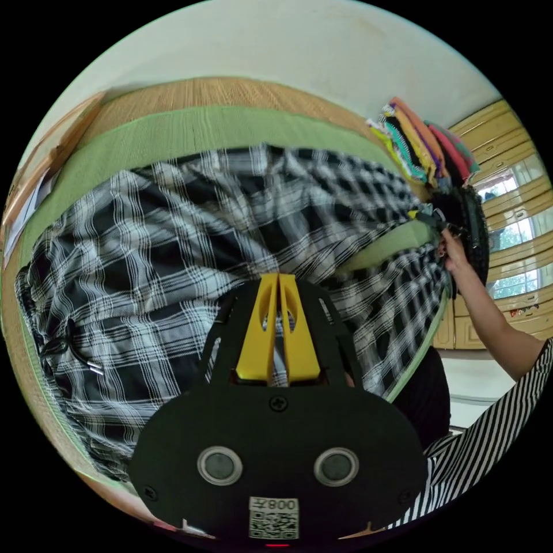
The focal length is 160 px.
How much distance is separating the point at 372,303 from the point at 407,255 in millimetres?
193

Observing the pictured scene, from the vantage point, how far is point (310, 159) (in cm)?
23.9

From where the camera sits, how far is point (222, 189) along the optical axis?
17.2 centimetres

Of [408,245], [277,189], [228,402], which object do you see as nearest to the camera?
[228,402]

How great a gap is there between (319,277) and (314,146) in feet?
0.919

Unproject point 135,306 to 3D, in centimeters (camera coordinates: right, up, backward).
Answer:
(-14.0, -2.4, -12.1)

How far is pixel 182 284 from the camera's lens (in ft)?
0.465

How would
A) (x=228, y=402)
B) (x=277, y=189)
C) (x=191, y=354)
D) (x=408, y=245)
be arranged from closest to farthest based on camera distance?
(x=228, y=402) → (x=191, y=354) → (x=277, y=189) → (x=408, y=245)

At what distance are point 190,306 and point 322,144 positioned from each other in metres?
0.391

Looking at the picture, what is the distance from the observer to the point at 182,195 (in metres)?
0.153

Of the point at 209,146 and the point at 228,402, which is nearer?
the point at 228,402

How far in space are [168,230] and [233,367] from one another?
0.156 m

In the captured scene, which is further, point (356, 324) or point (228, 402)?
point (356, 324)

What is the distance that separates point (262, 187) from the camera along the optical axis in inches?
7.61

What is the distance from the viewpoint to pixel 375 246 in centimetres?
25.8

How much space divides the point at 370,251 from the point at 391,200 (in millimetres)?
213

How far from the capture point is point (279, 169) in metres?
0.208

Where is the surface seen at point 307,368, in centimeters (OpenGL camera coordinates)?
(1.3, -3.7, -6.3)

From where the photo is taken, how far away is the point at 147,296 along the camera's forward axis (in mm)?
128

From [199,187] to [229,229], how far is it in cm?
6.9

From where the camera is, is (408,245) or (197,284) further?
(408,245)

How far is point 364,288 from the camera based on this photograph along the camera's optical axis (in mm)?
227

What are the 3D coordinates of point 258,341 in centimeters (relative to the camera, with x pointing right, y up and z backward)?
(-0.9, -2.9, -7.4)
